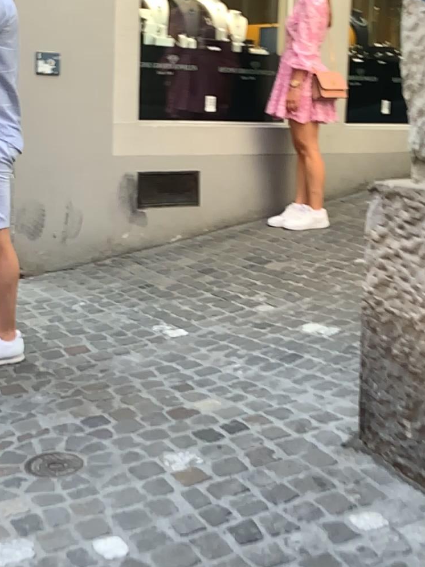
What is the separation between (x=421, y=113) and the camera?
2579 mm

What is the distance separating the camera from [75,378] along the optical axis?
11.5 feet

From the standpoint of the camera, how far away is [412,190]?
2.61m

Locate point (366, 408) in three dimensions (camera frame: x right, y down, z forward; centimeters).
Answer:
(48, 39, 286)

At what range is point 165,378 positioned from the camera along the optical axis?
348cm

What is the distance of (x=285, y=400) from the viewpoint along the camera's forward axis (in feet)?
10.6

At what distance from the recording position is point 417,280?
2572 mm

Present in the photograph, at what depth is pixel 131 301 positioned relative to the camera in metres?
4.49

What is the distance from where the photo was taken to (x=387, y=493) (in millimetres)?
2601

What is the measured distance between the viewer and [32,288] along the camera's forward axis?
4.74m
